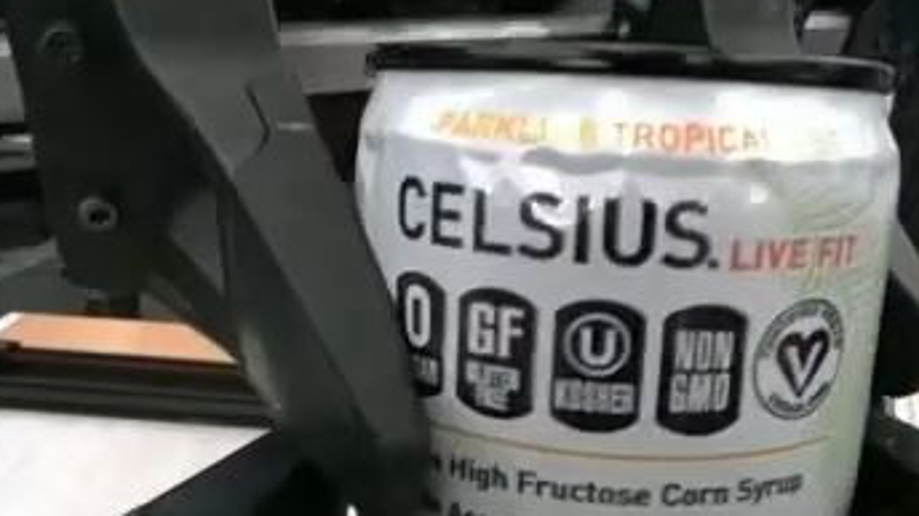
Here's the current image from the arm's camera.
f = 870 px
The in-plane displacement between the gripper axis and the can at <629, 199> amounts to 0cm right and 4cm up.
Judging by eye, the can at <629, 199> is 7cm from the camera.
